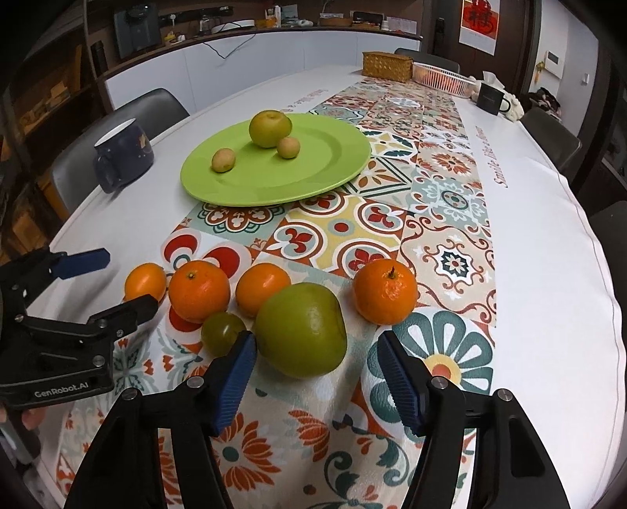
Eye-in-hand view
Which is nearest the camera out of the point at (230, 458) and the large yellow-green fruit located at (270, 129)? -> The point at (230, 458).
Say the depth of the point at (372, 175). In inches, please. -> 9.4 inches.
So which is further, the big green fruit located at (301, 329) or the green plate located at (333, 164)? -> The green plate.
Judging from the image, how far is the big green fruit located at (301, 329) from the dark blue mug located at (123, 158) (inches)? -> 13.7 inches.
Need the closer of the point at (184, 115) and the dark blue mug located at (123, 158) to the camera. -> The dark blue mug located at (123, 158).
